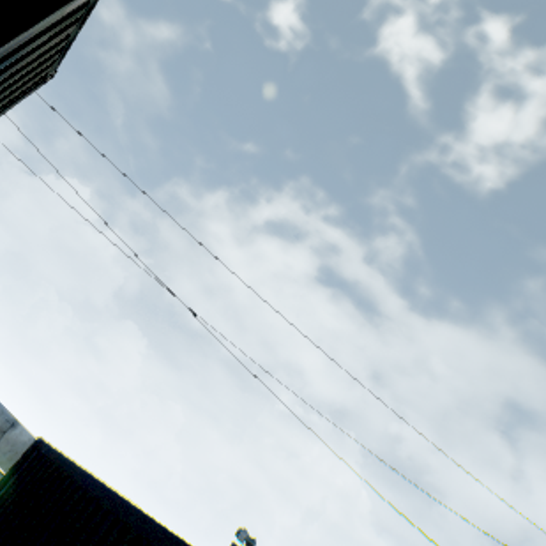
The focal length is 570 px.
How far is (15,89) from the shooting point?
591 centimetres

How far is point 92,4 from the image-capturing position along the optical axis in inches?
202

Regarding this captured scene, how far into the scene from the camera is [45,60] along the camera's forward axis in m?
5.78

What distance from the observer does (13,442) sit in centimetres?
2433

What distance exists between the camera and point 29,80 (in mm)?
6018

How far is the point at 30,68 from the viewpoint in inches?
217
